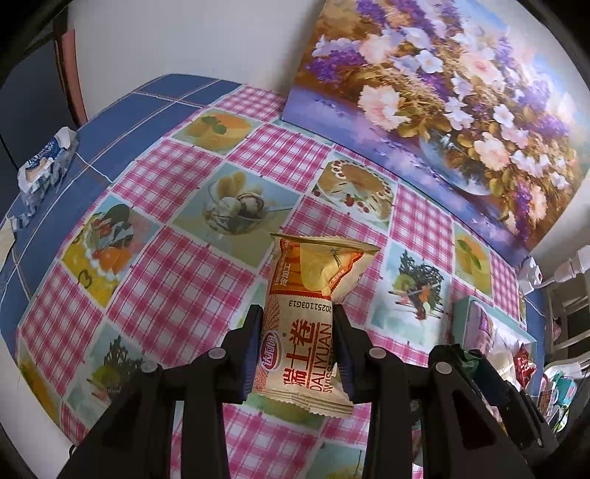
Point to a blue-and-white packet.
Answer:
(46,162)

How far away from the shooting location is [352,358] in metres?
0.073

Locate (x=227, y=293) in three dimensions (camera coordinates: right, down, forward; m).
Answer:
(-0.065, 0.039, 0.211)

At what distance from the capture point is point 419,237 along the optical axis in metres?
0.295

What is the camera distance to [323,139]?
0.352 metres

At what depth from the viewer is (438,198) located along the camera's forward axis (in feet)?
1.107

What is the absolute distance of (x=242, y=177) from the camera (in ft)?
0.915

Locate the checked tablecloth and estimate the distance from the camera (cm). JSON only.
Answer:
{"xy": [166, 265], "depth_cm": 20.9}

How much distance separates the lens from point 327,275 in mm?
106

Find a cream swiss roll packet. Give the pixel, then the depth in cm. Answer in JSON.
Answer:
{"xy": [308, 321], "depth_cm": 9.5}

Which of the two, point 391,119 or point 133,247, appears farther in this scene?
point 391,119

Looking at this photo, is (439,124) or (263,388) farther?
(439,124)

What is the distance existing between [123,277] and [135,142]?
0.245 meters

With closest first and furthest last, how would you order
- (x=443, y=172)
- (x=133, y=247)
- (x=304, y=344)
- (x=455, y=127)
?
(x=304, y=344) < (x=133, y=247) < (x=455, y=127) < (x=443, y=172)

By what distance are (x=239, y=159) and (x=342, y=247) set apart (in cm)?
24.3

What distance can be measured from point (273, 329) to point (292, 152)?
0.290 metres

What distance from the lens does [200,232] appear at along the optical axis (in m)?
0.233

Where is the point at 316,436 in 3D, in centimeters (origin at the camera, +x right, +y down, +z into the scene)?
(2.1, 17.3, 16.2)

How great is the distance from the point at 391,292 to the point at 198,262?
21.8cm

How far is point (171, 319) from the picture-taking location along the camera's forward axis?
187mm
